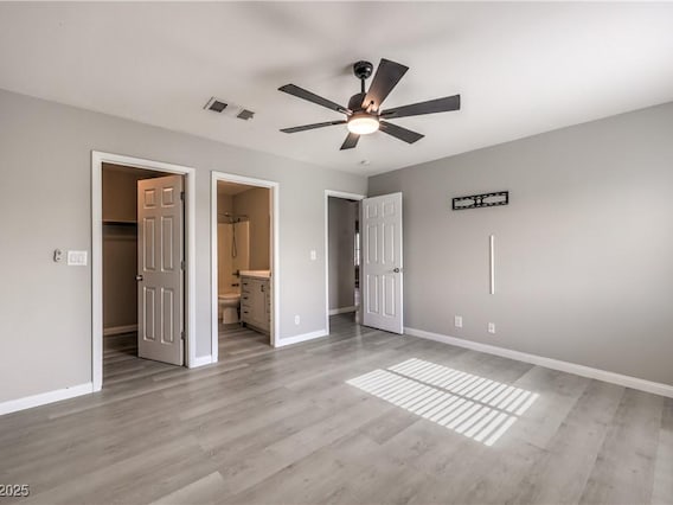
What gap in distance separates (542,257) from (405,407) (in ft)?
7.45

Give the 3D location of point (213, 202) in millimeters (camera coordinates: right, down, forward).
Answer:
(-1420, -583, 3731)

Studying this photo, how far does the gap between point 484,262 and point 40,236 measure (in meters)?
4.51

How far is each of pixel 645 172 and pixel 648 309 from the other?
125 centimetres

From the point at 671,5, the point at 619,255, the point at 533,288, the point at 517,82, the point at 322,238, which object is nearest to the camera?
the point at 671,5

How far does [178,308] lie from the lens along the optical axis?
3.58 meters

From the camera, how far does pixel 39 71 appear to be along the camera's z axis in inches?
91.6

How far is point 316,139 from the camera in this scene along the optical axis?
3.64 metres

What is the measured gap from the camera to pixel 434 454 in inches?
78.5

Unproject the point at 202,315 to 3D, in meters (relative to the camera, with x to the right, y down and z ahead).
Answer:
(-1.52, 0.72, 3.64)

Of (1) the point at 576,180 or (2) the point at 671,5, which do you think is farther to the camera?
(1) the point at 576,180

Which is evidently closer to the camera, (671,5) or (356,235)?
(671,5)

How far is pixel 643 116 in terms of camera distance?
2.87 m

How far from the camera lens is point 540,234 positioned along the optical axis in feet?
11.5

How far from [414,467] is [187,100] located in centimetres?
321

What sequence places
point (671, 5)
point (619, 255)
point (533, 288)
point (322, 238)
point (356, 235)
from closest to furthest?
1. point (671, 5)
2. point (619, 255)
3. point (533, 288)
4. point (322, 238)
5. point (356, 235)

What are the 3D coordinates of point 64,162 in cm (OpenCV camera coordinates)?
(-237, -78, 283)

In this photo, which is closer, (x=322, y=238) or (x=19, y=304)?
(x=19, y=304)

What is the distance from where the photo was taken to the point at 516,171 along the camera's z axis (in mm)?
3693

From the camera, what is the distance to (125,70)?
2318 mm

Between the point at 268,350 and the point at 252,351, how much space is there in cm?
19

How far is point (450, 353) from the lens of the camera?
3.92m

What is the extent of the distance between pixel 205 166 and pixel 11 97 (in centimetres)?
156
